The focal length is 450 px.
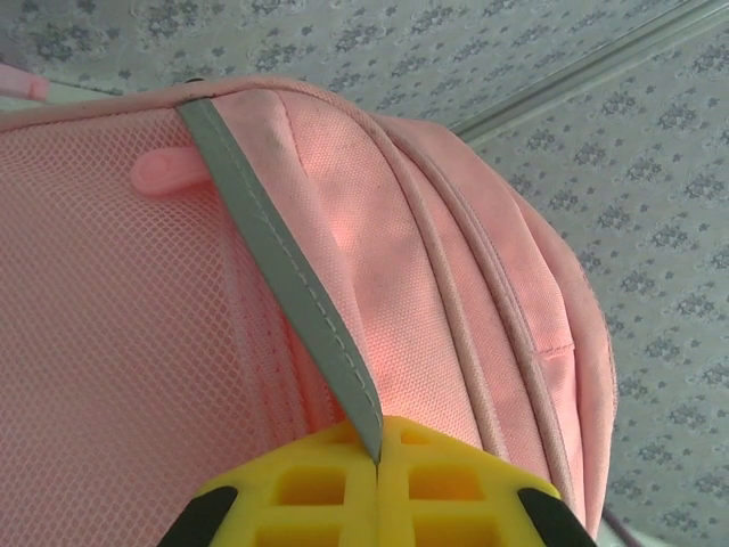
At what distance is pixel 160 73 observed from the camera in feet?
1.34

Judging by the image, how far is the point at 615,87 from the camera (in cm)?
70.5

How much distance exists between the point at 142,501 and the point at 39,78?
0.40 meters

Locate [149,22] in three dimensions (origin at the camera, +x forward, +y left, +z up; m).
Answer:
(0.349, 0.167, 0.198)

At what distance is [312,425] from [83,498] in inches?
1.95

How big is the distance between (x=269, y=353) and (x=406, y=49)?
1.647ft

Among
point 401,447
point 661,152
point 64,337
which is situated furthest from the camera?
point 661,152

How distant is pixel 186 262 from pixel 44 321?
0.108ft

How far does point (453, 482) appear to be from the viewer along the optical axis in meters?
0.07

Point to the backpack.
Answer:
[456,286]

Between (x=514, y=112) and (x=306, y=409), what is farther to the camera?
(x=514, y=112)

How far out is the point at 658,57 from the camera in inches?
26.39

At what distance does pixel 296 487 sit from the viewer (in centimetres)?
7.1

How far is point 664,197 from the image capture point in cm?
69.4

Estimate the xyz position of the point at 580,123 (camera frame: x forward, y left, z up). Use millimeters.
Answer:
(742, -365, 251)

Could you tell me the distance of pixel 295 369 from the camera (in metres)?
0.10

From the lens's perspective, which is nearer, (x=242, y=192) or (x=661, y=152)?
(x=242, y=192)

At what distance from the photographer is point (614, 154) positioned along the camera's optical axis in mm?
722
